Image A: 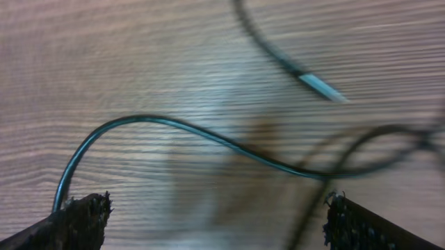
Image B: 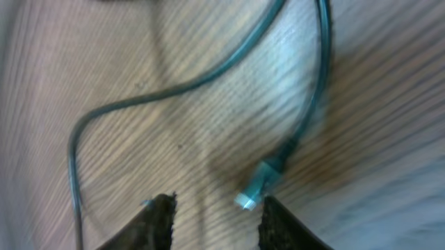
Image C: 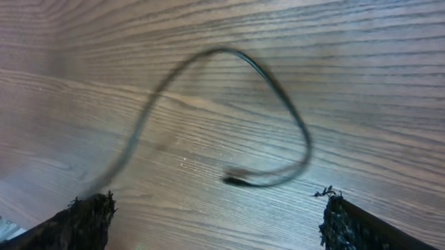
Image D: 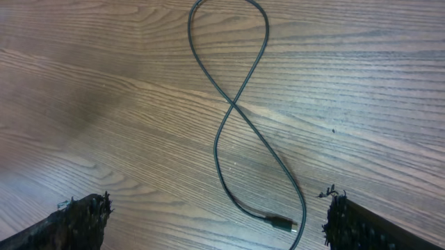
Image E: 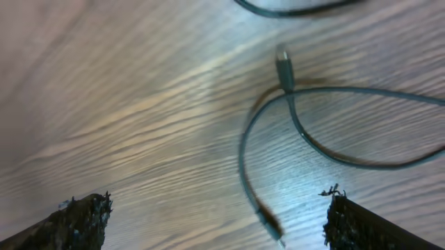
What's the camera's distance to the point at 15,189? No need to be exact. ~0.32 m
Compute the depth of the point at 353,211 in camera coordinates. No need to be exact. ~0.08 m
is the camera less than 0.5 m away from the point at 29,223 Yes
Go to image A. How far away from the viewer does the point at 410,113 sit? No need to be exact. ~0.14 m
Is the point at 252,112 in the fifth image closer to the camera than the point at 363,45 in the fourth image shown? Yes
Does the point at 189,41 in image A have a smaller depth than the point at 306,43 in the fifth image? Yes
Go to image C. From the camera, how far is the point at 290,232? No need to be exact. ~0.26 m
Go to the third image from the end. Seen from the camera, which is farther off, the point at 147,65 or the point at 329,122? The point at 147,65
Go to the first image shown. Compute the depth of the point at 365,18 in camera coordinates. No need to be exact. ~0.14 m
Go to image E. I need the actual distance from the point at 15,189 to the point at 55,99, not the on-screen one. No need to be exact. ~0.18 m
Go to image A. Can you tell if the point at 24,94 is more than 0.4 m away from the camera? No
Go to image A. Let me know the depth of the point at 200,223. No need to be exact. ~0.15 m
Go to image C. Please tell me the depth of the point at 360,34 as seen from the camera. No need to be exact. ~0.18 m
